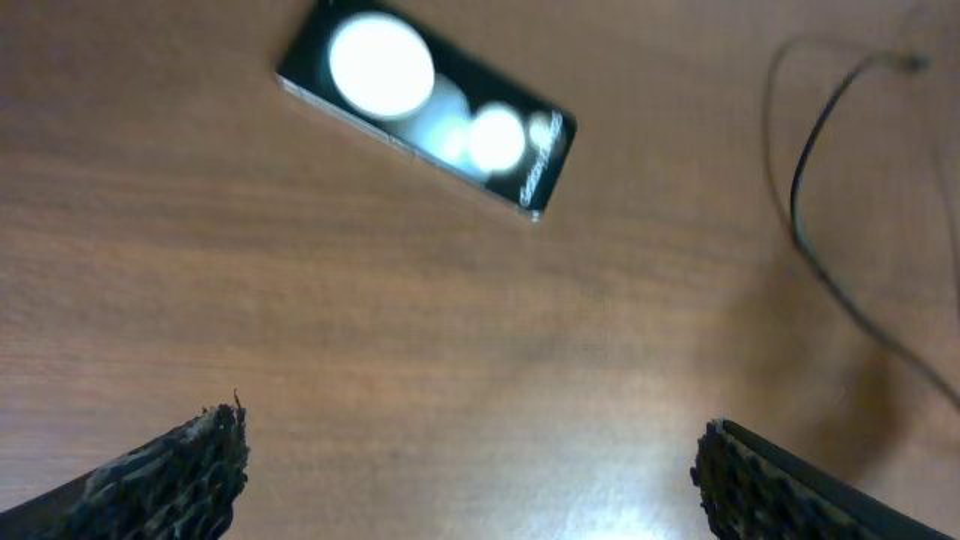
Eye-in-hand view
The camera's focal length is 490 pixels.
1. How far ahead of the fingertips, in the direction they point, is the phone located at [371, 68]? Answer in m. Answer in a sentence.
Along the gripper's pointing direction, the phone lies ahead of the fingertips by 0.216 m.
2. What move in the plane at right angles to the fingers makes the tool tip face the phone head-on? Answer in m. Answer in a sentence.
For a straight-on approach to the phone, shift the end effector 0.059 m to the left and 0.055 m up.
